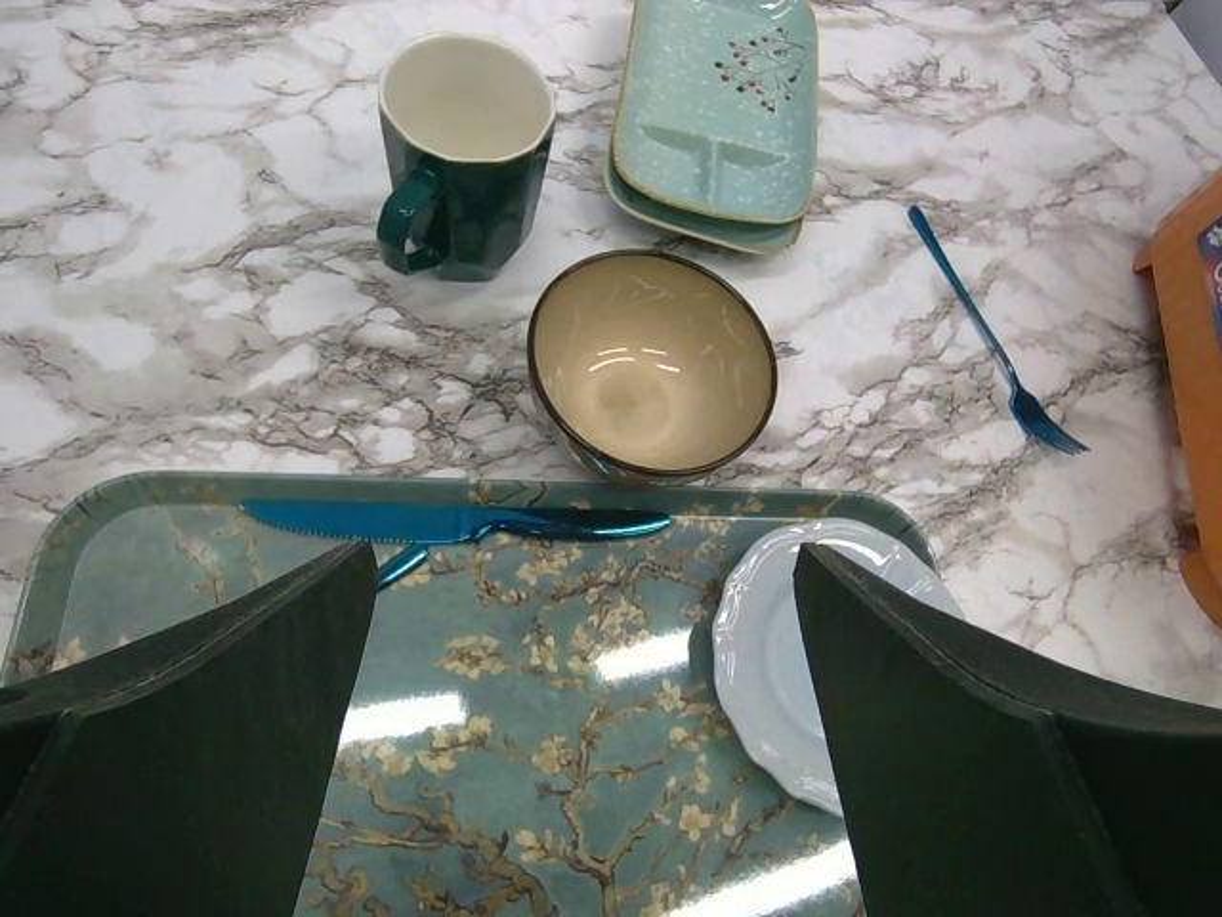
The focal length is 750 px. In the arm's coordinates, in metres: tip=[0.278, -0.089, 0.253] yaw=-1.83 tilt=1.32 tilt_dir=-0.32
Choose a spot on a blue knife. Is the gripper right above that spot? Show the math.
Blue knife: at (413, 524)
Spot straight below the gripper: (505, 712)
Error right in the image ≈ -0.051 m
Error up in the image ≈ 0.089 m
Image right, in the arm's axes = (cos(yaw), sin(yaw)) = (cos(-1.83), sin(-1.83)) = (-0.256, -0.967)
Image up, in the arm's axes = (-sin(yaw), cos(yaw)) = (0.967, -0.256)
Move = error right * image right + error up * image up = -0.051 * (-0.256, -0.967) + 0.089 * (0.967, -0.256) = (0.099, 0.027) m
Target = tip + move = (0.278, -0.089) + (0.099, 0.027) = (0.377, -0.062) m
Length of the move = sqrt(0.099^2 + 0.027^2) = 0.103 m
Lined up (within 0.02 m)? 0.103 >= 0.02, so no
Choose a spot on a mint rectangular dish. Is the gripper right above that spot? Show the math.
Mint rectangular dish: at (715, 123)
Spot straight below the gripper: (505, 712)
Error right in the image ≈ 0.118 m
Error up in the image ≈ 0.383 m
Image right, in the arm's axes = (cos(yaw), sin(yaw)) = (cos(-1.83), sin(-1.83)) = (-0.256, -0.967)
Image up, in the arm's axes = (-sin(yaw), cos(yaw)) = (0.967, -0.256)
Move = error right * image right + error up * image up = 0.118 * (-0.256, -0.967) + 0.383 * (0.967, -0.256) = (0.340, -0.212) m
Target = tip + move = (0.278, -0.089) + (0.340, -0.212) = (0.618, -0.301) m
Length of the move = sqrt(0.340^2 + (-0.212)^2) = 0.401 m
Lined up (within 0.02 m)? 0.401 >= 0.02, so no
